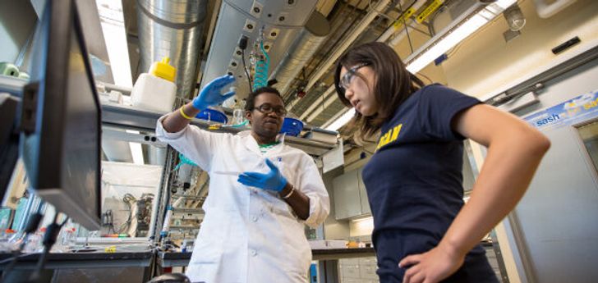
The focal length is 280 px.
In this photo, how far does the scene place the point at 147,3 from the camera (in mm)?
1854

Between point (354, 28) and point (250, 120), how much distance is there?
1944mm

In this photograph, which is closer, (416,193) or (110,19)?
(416,193)

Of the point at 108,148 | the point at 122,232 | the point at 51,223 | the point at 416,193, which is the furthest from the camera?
the point at 108,148

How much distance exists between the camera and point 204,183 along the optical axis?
5328 mm

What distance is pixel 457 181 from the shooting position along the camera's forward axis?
2.13ft

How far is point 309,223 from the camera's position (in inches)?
48.9

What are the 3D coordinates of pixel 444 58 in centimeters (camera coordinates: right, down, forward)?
(137, -78, 268)

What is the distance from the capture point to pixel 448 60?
3.23 m

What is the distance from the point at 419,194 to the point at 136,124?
1.55 meters

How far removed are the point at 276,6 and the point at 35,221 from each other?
5.18ft

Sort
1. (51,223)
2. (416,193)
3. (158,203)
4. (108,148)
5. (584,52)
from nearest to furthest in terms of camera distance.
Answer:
1. (51,223)
2. (416,193)
3. (158,203)
4. (584,52)
5. (108,148)

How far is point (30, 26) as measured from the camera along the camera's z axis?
2.61 meters

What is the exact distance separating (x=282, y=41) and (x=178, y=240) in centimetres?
179

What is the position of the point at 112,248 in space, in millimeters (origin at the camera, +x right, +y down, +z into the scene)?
(-917, 530, 1401)

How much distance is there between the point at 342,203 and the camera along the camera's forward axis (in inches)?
241

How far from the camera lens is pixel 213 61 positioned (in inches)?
86.4

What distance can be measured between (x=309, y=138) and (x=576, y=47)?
6.69ft

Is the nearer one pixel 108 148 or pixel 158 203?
pixel 158 203

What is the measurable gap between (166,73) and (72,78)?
4.75 ft

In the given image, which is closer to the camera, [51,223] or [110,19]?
[51,223]

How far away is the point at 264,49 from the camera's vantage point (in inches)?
81.3

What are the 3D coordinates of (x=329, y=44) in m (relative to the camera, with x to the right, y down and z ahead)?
(0.36, -1.14, 3.35)
